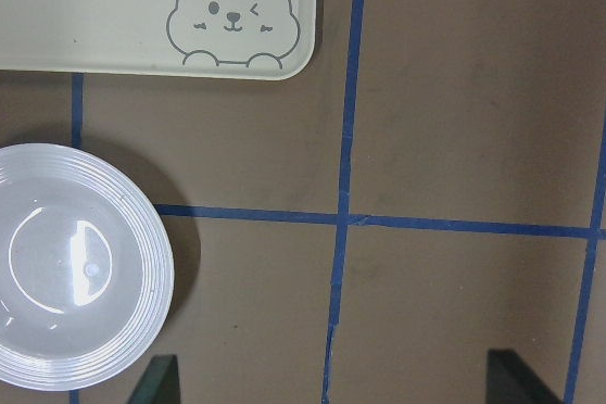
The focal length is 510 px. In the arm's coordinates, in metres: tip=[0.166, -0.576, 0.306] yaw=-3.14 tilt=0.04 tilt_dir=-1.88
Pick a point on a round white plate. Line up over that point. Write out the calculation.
Round white plate: pixel (59, 265)
Spot straight below the gripper: (301, 220)
Gap right in the picture ≈ -0.225 m
Gap up in the picture ≈ -0.037 m
Picture right, in the arm's axes = (cos(yaw), sin(yaw)) = (cos(-3.14), sin(-3.14)) = (-1.000, -0.002)
Picture up, in the arm's axes = (-sin(yaw), cos(yaw)) = (0.002, -1.000)
Move = gap right * picture right + gap up * picture up = -0.225 * (-1.000, -0.002) + (-0.037) * (0.002, -1.000) = (0.225, 0.037) m
Target = tip + move = (0.166, -0.576) + (0.225, 0.037) = (0.391, -0.539) m
Length of the move = sqrt(0.225^2 + 0.037^2) = 0.228 m
Lined up to begin with (within 0.02 m)? 0.228 >= 0.02, so no
